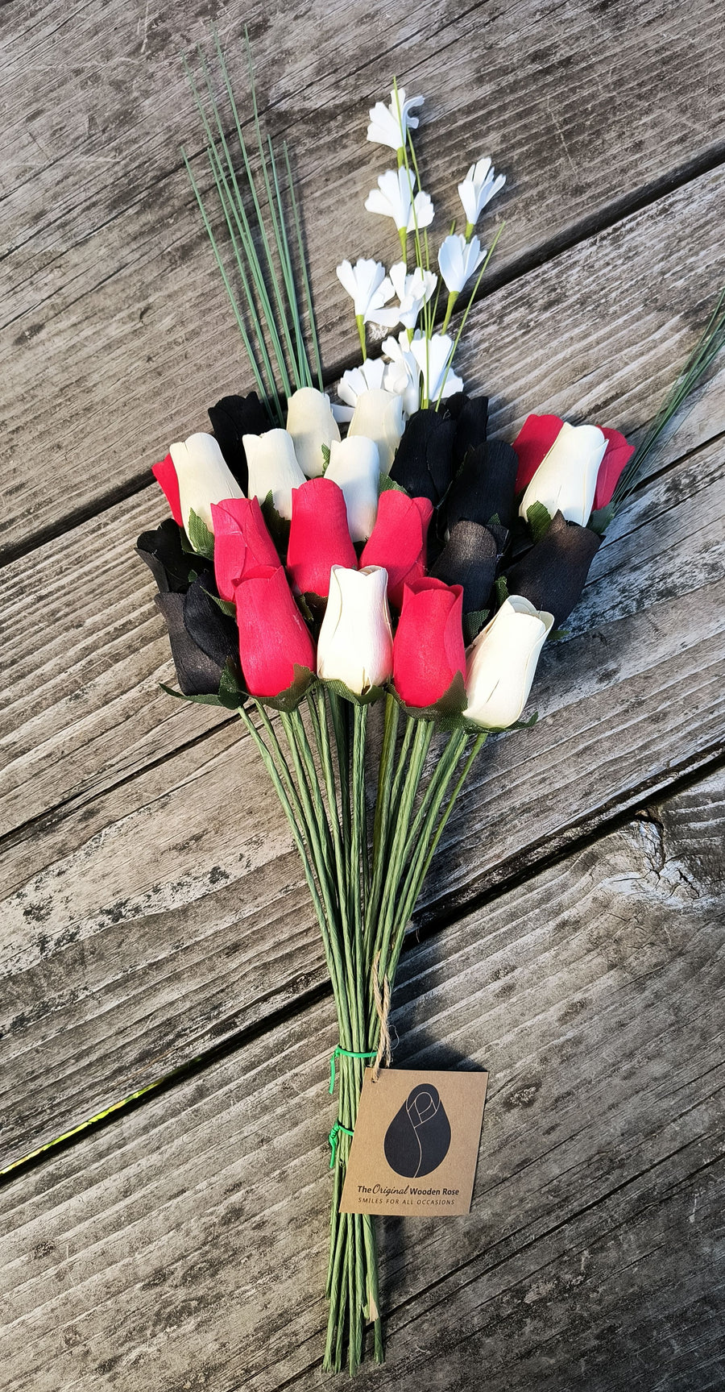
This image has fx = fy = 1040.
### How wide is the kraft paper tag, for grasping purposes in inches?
1.9 inches

